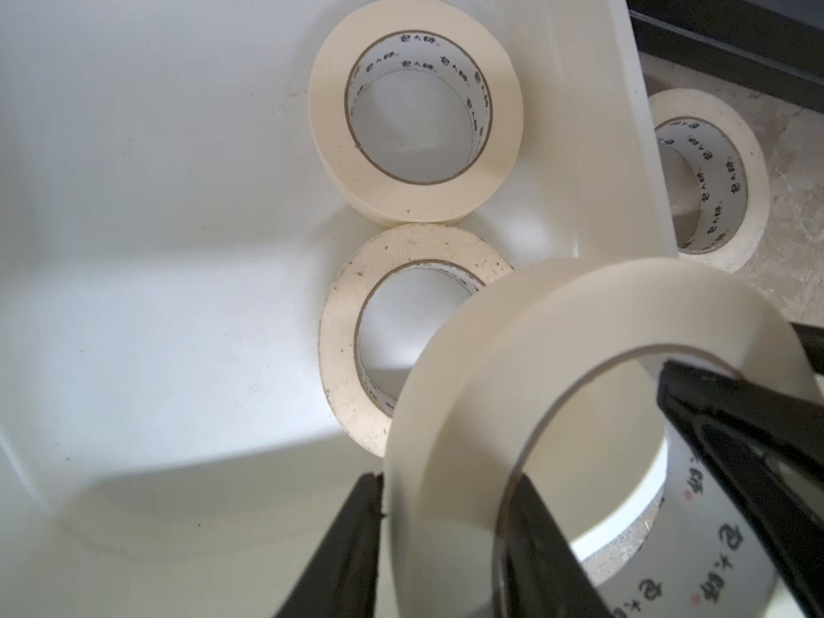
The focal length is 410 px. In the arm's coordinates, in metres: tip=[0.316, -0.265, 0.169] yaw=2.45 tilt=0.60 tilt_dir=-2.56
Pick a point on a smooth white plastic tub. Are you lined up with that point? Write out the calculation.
Smooth white plastic tub: at (114, 462)
Where the gripper would land, going straight down: (446, 498)
Error right in the picture: about -0.146 m
Error up in the picture: about -0.031 m, after correcting for the viewing angle (in raw pixels, the point is above the landing spot)
Picture right, in the arm's axes = (cos(yaw), sin(yaw)) = (cos(2.45), sin(2.45)) = (-0.770, 0.638)
Picture up, in the arm's axes = (-sin(yaw), cos(yaw)) = (-0.638, -0.770)
Move = error right * picture right + error up * picture up = -0.146 * (-0.770, 0.638) + (-0.031) * (-0.638, -0.770) = (0.132, -0.069) m
Target = tip + move = (0.316, -0.265) + (0.132, -0.069) = (0.448, -0.334) m
Length of the move = sqrt(0.132^2 + (-0.069)^2) = 0.149 m
Lined up (within 0.02 m)? 0.149 >= 0.02, so no
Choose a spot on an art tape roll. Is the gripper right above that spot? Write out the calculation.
Art tape roll: at (408, 33)
Where the gripper would land, going straight down: (446, 498)
Error right in the picture: about 0.003 m
Error up in the picture: about 0.182 m
Picture right, in the arm's axes = (cos(yaw), sin(yaw)) = (cos(2.45), sin(2.45)) = (-0.770, 0.638)
Picture up, in the arm's axes = (-sin(yaw), cos(yaw)) = (-0.638, -0.770)
Move = error right * picture right + error up * picture up = 0.003 * (-0.770, 0.638) + 0.182 * (-0.638, -0.770) = (-0.118, -0.138) m
Target = tip + move = (0.316, -0.265) + (-0.118, -0.138) = (0.198, -0.403) m
Length of the move = sqrt((-0.118)^2 + (-0.138)^2) = 0.182 m
Lined up (within 0.02 m)? 0.182 >= 0.02, so no
